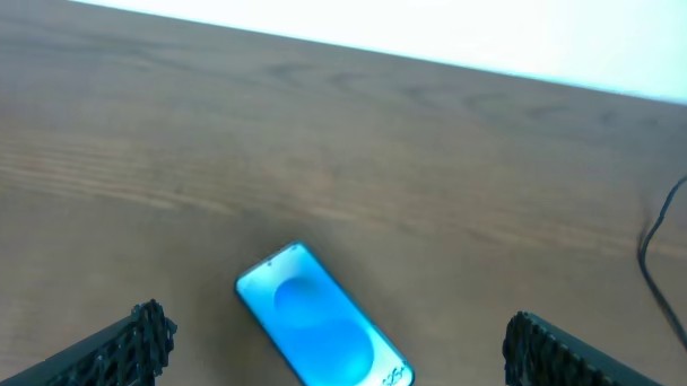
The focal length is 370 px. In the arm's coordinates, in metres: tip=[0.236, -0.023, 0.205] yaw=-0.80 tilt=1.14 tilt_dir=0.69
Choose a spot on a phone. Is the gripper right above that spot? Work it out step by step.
Phone: pixel (355, 373)
Where the gripper would land: below the picture
Gap right in the picture ~ 0.052 m
Gap up in the picture ~ 0.042 m
Picture right, in the arm's axes = (cos(yaw), sin(yaw)) = (cos(-0.80), sin(-0.80)) = (0.697, -0.717)
Picture up, in the arm's axes = (-sin(yaw), cos(yaw)) = (0.717, 0.697)
Move = gap right * picture right + gap up * picture up = 0.052 * (0.697, -0.717) + 0.042 * (0.717, 0.697) = (0.066, -0.008) m
Goal = tip + move = (0.236, -0.023) + (0.066, -0.008) = (0.302, -0.031) m
Length of the move = sqrt(0.066**2 + (-0.008)**2) = 0.066 m
Lined up (within 0.02 m)? 0.066 >= 0.02, so no
